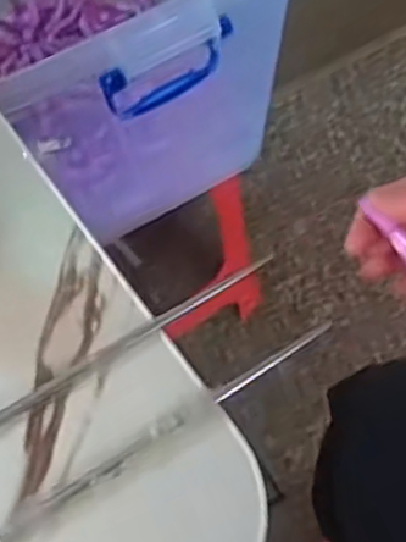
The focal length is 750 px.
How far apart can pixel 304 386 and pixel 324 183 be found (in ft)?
1.205

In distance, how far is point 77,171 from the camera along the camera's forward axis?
740 millimetres

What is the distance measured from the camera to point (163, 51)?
0.554 m

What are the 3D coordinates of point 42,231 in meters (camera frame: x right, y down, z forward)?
(-0.090, -0.022, 0.414)

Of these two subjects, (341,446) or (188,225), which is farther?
(188,225)

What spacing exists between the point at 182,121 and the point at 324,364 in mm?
488

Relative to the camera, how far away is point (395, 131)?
1.339 metres

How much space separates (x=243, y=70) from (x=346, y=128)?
661 millimetres

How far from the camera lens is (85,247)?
40.7cm

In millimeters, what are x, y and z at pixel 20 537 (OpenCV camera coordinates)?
(-80, 117, 322)

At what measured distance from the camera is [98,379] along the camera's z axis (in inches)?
14.28

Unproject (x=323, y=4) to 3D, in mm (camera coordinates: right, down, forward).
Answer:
(250, -556, 1613)

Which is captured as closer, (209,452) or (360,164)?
(209,452)

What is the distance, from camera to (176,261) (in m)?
1.228

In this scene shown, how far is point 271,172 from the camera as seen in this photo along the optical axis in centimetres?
128.7

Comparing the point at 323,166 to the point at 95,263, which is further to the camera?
the point at 323,166

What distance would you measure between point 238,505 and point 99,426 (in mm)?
73

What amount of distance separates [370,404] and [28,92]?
357mm

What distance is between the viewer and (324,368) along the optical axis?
110.5 centimetres

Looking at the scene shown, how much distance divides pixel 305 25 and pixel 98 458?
4.709ft

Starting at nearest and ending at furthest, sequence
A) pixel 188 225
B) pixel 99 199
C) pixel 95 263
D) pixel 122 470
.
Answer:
pixel 122 470, pixel 95 263, pixel 99 199, pixel 188 225

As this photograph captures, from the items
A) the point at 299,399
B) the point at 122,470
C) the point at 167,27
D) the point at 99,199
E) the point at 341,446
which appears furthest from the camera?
the point at 299,399

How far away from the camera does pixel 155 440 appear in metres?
0.339
